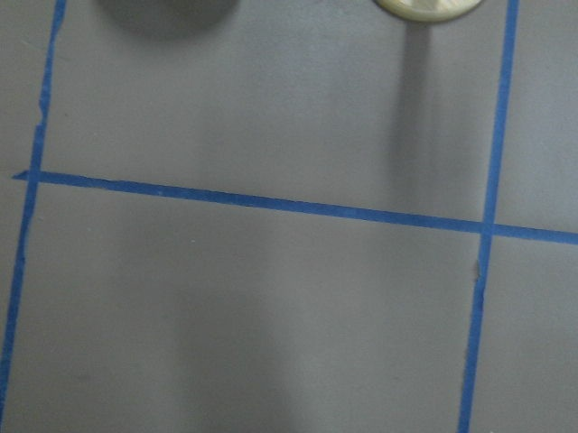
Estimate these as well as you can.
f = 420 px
From this vantage point, how far off is point (246,277)? Answer in a sentence.
Point (246,277) lies at roughly 364mm from the camera.
How far off is point (126,199) from whoever took this picture? Answer in a sentence.
Along the camera's viewing axis, point (126,199) is 366mm out.
Tell me if point (266,56) is beyond 620mm from the camera.
No
what is distance of point (542,58) to the camera
Answer in a sentence.
In this image, the depth of point (542,58) is roughly 366mm.
What's the straight distance from point (125,378) over to point (517,173)? Answer in a sentence.
As the crow flies, point (125,378) to point (517,173) is 385mm.
